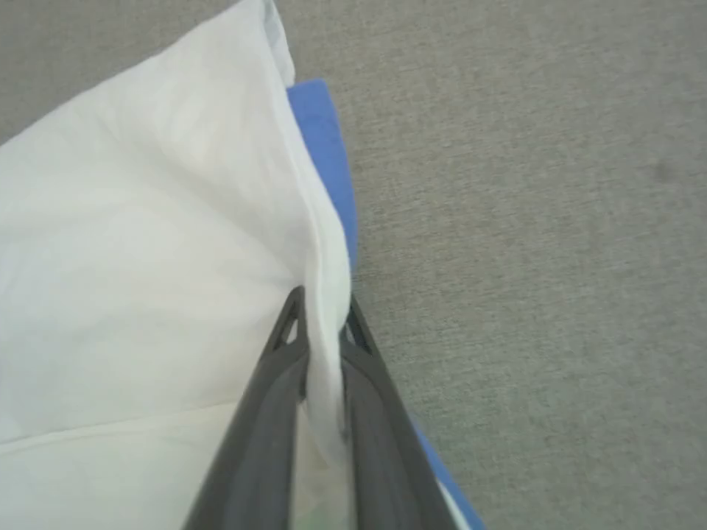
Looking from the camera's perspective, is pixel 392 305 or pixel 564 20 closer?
pixel 392 305

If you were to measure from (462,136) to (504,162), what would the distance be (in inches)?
0.72

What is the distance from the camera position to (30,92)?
6.12 inches

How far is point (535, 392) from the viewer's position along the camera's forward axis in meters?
0.131

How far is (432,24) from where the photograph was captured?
0.154 m

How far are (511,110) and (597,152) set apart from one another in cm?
3.5

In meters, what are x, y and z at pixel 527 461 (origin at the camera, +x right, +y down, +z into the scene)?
(0.058, 0.066, 0.129)

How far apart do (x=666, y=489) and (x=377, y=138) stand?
159 mm

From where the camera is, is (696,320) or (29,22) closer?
(696,320)

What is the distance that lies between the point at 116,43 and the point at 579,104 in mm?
204

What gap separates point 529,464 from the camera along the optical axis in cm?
12.9

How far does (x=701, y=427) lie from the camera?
133 millimetres

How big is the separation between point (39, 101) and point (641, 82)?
26.4cm

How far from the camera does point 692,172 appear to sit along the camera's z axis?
0.147 meters

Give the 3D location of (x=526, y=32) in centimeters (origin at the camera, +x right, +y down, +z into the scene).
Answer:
(7.0, -9.5, 15.4)

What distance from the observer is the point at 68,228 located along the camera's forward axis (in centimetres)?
14.1

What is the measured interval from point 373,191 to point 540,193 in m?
0.061

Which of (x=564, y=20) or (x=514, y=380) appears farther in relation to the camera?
(x=564, y=20)

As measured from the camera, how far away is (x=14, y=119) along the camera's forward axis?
15.3 cm

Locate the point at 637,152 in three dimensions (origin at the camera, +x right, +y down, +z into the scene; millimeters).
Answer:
(106, -43, 147)

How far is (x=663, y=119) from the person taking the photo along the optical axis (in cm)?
15.0
